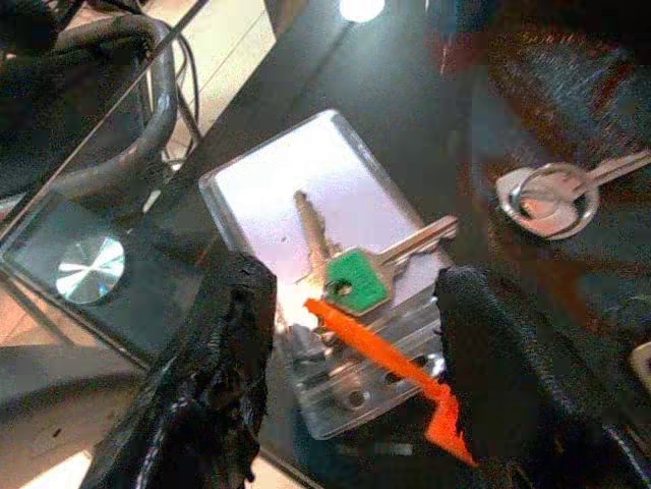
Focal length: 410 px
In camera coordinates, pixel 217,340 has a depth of 6.7 cm.
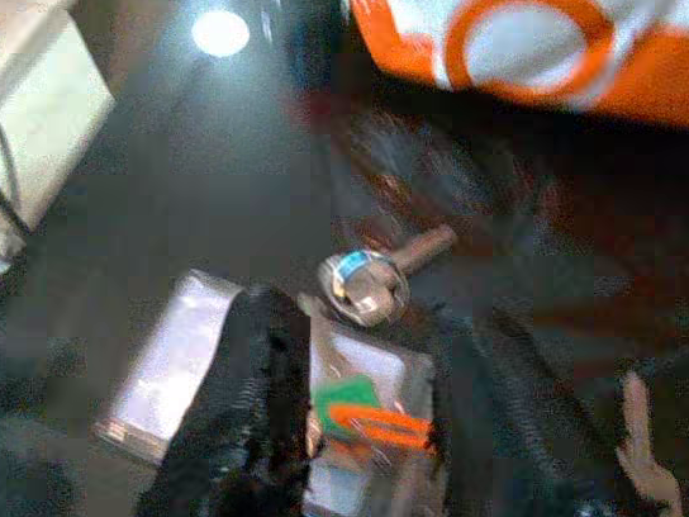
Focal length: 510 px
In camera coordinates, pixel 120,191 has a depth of 20.9 cm.
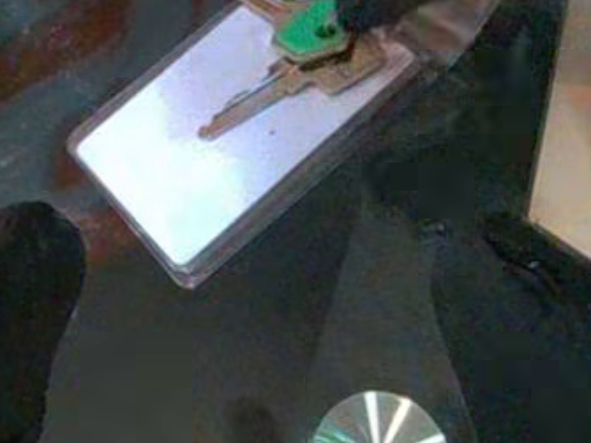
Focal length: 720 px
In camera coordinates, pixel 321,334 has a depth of 17.6 cm.
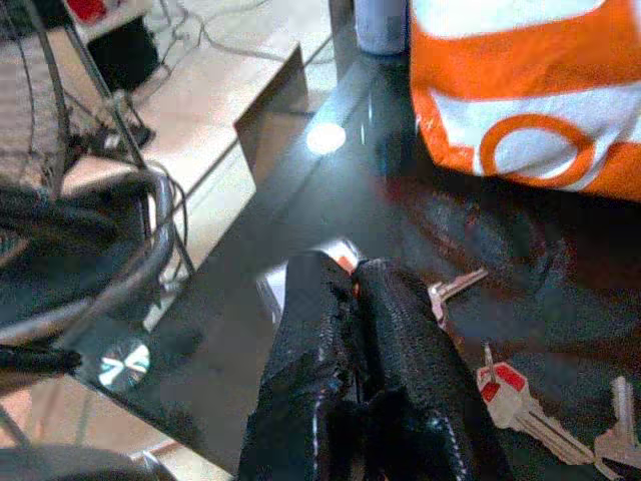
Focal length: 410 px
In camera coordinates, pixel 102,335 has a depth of 24.6 cm.
